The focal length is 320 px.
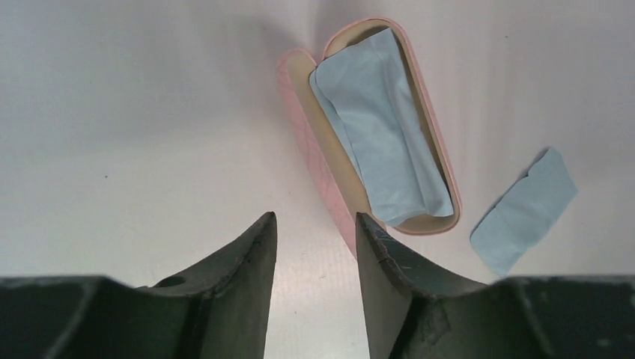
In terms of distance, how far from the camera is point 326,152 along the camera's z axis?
0.241m

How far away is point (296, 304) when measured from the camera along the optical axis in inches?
9.93

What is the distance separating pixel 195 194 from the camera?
8.40 inches

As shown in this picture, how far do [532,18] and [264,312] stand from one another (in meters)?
0.341

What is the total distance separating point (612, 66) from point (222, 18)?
395 mm

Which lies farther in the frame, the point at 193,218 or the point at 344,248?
the point at 344,248

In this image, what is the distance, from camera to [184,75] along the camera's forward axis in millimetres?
201

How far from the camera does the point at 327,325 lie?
26.5 centimetres

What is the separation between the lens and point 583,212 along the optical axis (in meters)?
0.359

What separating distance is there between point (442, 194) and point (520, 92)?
0.507 feet

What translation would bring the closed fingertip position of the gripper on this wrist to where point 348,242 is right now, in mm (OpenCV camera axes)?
(25, 31, 110)

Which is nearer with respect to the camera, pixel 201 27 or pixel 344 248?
pixel 201 27

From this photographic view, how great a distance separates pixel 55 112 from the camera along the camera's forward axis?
0.181 metres

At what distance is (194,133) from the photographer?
0.208 m

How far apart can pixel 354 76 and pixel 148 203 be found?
0.158 m

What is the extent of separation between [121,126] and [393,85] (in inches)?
6.73

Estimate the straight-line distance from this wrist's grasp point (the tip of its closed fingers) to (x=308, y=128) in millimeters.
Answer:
102

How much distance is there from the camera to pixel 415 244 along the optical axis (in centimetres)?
28.4

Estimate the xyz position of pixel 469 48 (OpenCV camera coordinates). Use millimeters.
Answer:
(126, -114, 272)

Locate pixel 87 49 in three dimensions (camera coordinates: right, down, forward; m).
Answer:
(-0.132, -0.075, 0.181)

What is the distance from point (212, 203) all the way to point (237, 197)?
17 mm

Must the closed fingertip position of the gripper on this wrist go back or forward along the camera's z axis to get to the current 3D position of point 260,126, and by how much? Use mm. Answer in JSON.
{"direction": "forward", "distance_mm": 72}

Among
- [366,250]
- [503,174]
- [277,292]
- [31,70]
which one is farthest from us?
[503,174]

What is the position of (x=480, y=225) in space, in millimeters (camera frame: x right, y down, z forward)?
(153, 41, 306)

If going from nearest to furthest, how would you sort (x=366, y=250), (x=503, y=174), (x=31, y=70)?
(x=366, y=250) → (x=31, y=70) → (x=503, y=174)

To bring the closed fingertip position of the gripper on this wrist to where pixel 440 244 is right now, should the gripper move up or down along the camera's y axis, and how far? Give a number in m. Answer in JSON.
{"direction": "down", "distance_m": 0.039}
